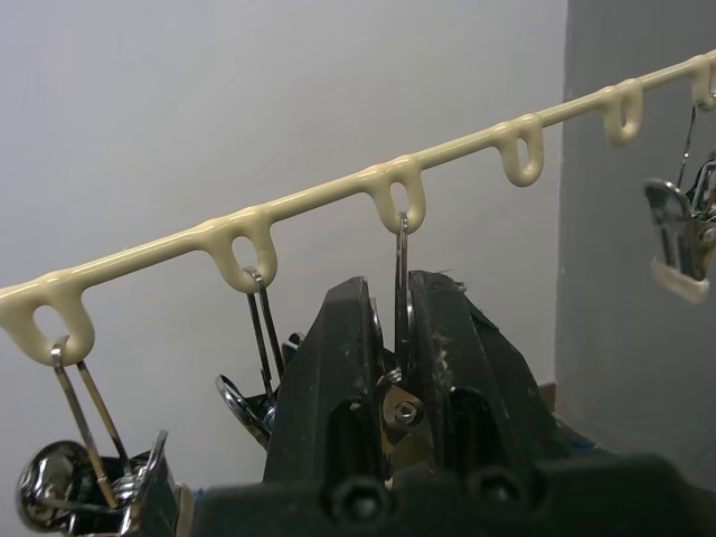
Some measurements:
Which is further off, the spot at (x=467, y=395) or the spot at (x=102, y=121)? Format: JSON
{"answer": "spot at (x=102, y=121)"}
What's the spatial distance between the spot at (x=338, y=185) and the spot at (x=467, y=395), in millimetres? Roughly is fine. Format: JSON
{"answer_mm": 73}
How far is the spot at (x=276, y=118) from where the picture was taken, in millimetres? Roughly is fine. Format: JSON
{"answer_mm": 678}
How far away does the spot at (x=317, y=397) sit from the point where this was shot, in millimetres? Roughly is fine. Format: JSON
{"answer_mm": 66}
How far away from the viewer does the spot at (x=406, y=85) sit, in millimetres? Roughly is fine. Format: JSON
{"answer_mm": 706}
